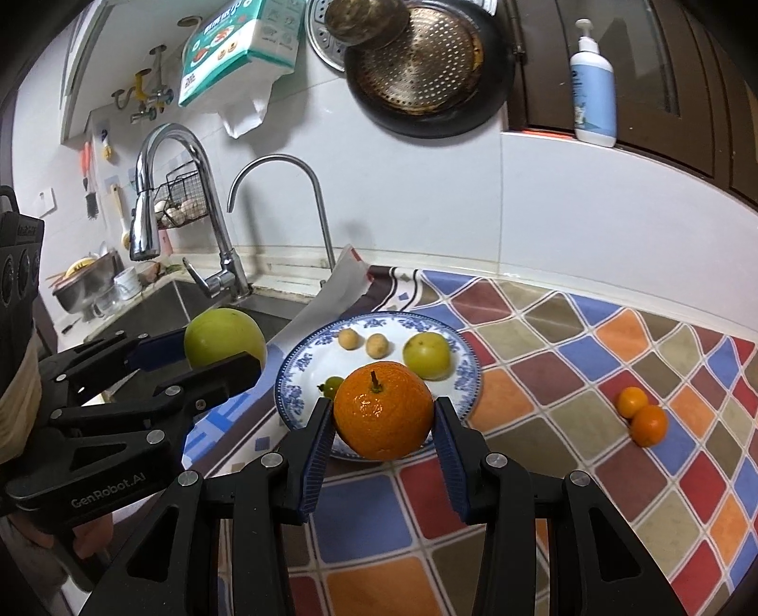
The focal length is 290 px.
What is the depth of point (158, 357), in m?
0.136
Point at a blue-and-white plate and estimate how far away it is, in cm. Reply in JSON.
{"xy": [320, 358], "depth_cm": 34.3}
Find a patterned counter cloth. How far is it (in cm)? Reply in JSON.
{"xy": [385, 546], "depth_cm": 16.7}
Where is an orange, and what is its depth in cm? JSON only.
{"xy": [383, 405], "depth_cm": 10.2}
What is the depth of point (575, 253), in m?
0.326
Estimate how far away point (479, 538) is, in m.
0.163
